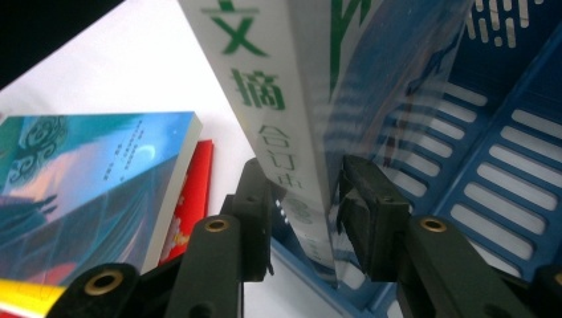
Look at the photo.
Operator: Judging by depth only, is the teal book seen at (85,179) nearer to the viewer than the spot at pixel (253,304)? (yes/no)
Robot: No
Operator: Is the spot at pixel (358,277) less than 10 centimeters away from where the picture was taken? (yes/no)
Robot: No
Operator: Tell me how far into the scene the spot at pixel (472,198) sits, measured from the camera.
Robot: 0.239 meters
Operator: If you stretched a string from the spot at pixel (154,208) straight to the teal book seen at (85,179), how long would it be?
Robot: 0.083 meters
